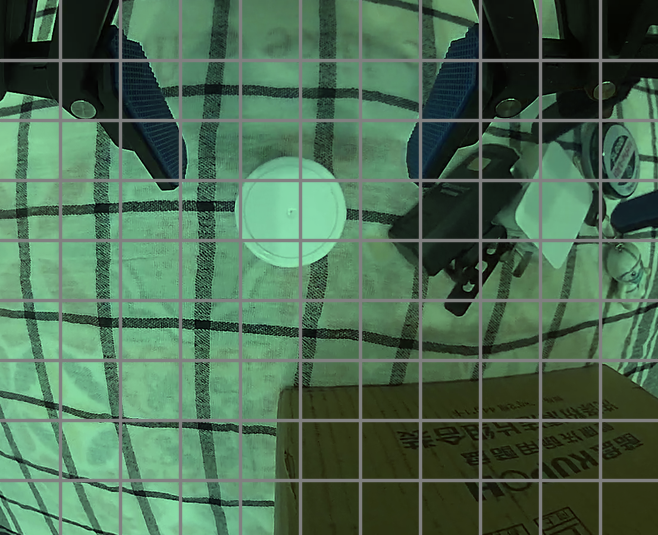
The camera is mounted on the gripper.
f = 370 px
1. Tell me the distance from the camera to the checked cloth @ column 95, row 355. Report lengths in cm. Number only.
16.4
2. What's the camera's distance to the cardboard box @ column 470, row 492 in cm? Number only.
10.1
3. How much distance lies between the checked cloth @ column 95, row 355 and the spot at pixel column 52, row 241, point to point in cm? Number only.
6.6
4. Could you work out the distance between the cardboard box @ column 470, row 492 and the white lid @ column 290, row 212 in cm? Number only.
11.6
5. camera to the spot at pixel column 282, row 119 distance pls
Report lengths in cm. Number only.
15.8
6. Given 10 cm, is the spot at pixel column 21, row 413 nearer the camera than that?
no
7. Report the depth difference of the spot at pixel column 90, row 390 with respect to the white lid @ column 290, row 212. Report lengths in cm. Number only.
3.9
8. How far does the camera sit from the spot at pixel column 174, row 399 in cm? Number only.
17.4
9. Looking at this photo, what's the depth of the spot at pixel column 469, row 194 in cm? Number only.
14.9
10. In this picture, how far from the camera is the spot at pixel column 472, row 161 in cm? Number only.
16.3
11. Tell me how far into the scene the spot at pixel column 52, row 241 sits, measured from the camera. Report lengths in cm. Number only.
15.0
